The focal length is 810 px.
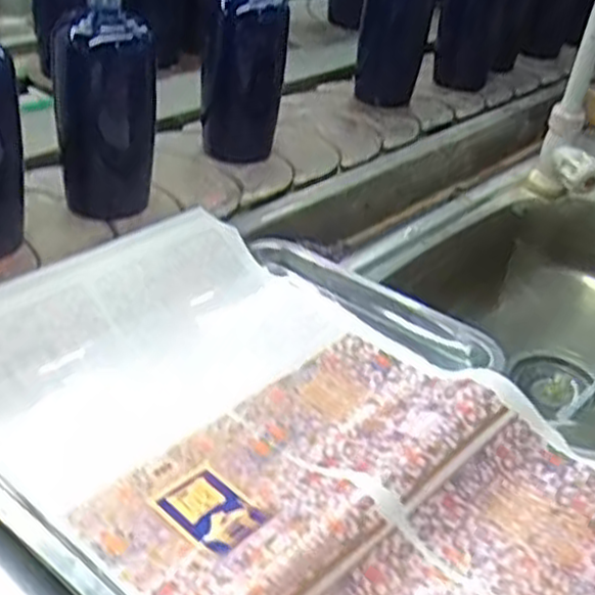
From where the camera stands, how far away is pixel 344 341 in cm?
62.2

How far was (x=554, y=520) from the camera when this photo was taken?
489mm

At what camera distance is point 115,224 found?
2.404 feet

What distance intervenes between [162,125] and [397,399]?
536 mm

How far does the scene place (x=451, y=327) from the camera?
632 millimetres

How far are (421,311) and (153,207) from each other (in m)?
0.284

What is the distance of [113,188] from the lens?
732 mm

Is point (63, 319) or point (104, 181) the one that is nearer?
point (63, 319)

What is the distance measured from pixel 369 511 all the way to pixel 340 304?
9.33 inches

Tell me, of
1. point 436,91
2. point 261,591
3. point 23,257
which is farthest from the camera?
point 436,91

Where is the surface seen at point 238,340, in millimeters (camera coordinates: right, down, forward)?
(-46, 34, 642)

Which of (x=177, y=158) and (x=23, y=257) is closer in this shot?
(x=23, y=257)

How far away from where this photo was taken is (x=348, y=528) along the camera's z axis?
448mm

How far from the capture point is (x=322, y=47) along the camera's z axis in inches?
48.45

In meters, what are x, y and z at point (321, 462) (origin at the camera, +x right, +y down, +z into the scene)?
(0.015, 0.104, 0.508)

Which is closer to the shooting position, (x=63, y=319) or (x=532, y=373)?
(x=63, y=319)

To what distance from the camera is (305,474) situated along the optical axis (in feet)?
1.635

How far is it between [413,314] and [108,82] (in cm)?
32.2

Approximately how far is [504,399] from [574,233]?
1.501 feet

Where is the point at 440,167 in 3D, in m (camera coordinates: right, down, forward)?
(0.162, -0.148, 0.927)

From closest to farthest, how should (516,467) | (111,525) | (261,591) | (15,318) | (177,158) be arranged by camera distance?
1. (261,591)
2. (111,525)
3. (516,467)
4. (15,318)
5. (177,158)

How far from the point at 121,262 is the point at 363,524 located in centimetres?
29.9

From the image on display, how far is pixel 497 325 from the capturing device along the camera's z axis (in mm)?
1003
